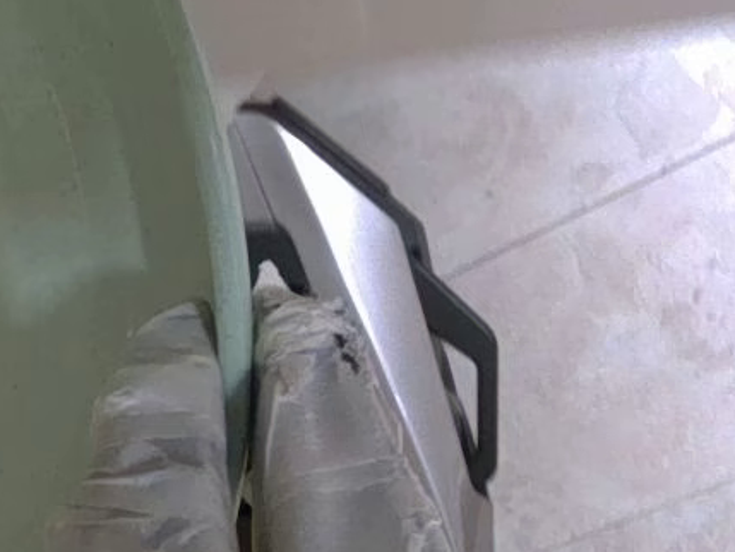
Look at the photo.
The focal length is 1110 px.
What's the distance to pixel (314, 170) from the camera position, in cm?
About 92.5 cm from the camera.
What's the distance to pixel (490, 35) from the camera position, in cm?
About 23.3 cm from the camera.
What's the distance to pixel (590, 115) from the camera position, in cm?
About 114.7 cm from the camera.
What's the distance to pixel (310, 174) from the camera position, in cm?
About 92.2 cm from the camera.
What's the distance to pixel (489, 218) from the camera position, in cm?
About 118.2 cm from the camera.
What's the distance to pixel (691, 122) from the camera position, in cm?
About 114.5 cm from the camera.
